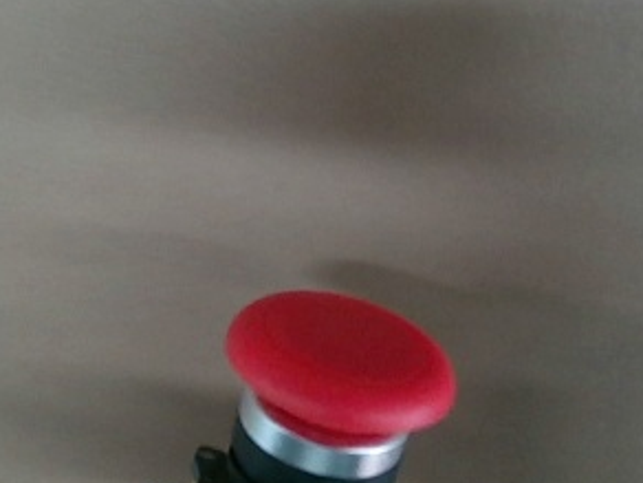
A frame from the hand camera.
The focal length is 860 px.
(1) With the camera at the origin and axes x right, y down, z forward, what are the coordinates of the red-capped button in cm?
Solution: (0.0, 2.2, 13.8)
